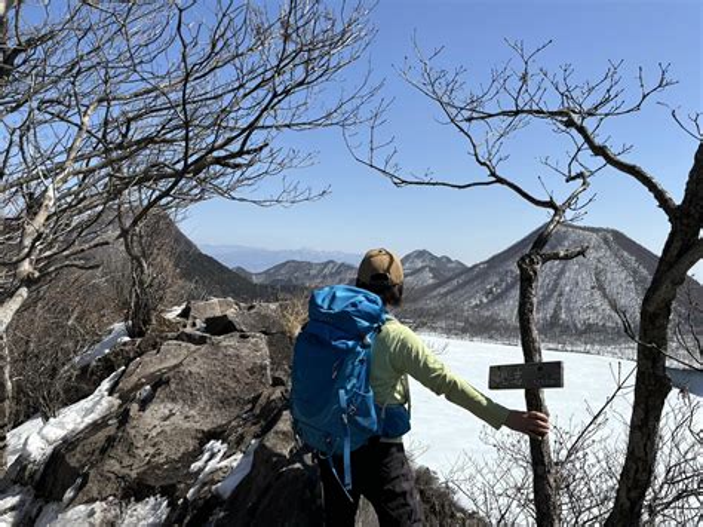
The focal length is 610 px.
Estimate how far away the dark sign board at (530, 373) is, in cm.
259.2
